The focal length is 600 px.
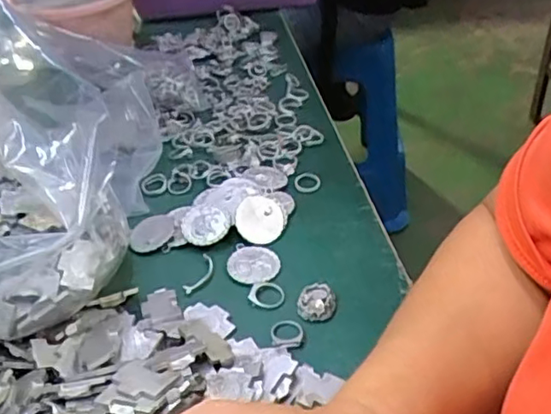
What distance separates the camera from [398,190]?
134.5cm

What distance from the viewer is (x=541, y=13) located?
1.931m

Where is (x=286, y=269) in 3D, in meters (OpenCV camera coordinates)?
(0.008, 0.044, 0.424)

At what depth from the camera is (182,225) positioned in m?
0.451

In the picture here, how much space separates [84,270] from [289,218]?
0.162m

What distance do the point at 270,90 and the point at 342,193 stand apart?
16.7cm

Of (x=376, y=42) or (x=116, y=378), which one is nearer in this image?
(x=116, y=378)

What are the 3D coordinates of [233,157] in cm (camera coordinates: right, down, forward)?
(-3.6, -4.3, 51.9)

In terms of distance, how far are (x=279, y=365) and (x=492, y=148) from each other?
1441 millimetres

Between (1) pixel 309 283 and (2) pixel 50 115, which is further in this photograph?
(2) pixel 50 115

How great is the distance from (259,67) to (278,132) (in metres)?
0.108

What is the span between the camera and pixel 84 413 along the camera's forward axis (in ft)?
1.003

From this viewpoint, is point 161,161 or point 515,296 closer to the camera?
point 515,296

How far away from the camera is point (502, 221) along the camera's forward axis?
30.6 centimetres

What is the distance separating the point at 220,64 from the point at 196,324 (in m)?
0.336

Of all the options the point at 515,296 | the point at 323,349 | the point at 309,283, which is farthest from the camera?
the point at 309,283

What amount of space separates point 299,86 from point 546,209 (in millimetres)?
356

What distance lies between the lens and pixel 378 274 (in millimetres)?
420

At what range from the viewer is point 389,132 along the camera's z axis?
1264 mm

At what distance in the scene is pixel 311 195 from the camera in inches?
18.99

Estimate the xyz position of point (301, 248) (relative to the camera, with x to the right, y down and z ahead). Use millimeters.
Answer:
(19, 30, 438)

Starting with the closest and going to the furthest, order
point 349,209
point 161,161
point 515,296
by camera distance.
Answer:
1. point 515,296
2. point 349,209
3. point 161,161

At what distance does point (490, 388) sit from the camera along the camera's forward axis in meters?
0.282
